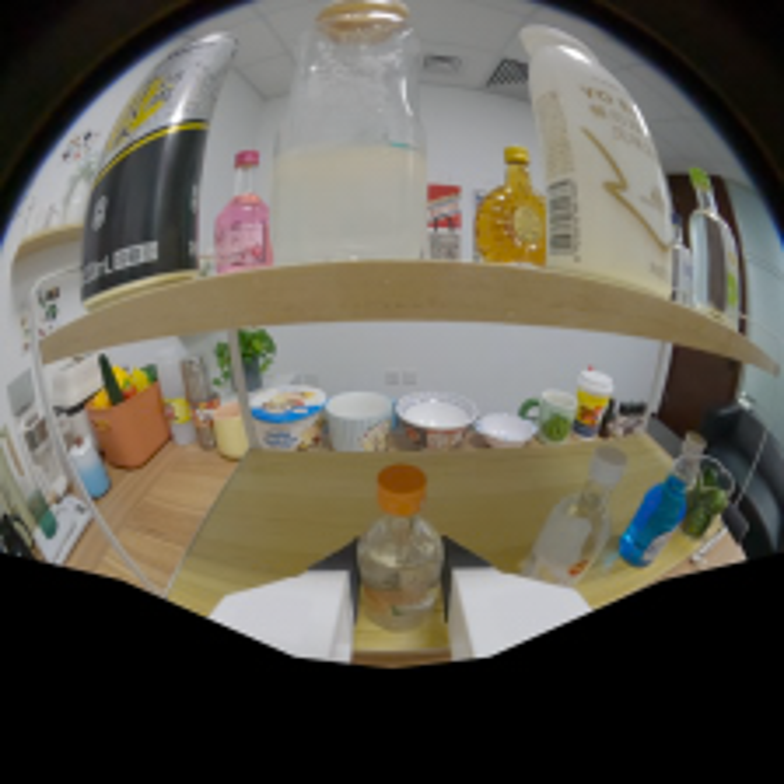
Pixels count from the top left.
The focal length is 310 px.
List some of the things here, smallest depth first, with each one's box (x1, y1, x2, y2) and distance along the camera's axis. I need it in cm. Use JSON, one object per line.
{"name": "clear glass bottle", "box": [522, 444, 626, 584], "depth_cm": 11.5}
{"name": "clear glass bottle", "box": [476, 147, 546, 266], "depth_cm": 15.6}
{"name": "pink bottle", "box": [214, 150, 273, 273], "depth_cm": 15.9}
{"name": "white bottle", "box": [154, 350, 196, 444], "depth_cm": 49.2}
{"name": "white bowl", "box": [326, 392, 392, 452], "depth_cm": 49.4}
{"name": "green and white mug", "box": [518, 388, 578, 444], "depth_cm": 55.3}
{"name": "white bowl", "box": [396, 392, 480, 448], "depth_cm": 57.5}
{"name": "white bowl", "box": [476, 413, 539, 448], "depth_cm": 59.3}
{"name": "green potted plant", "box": [214, 329, 276, 392], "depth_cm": 121.4}

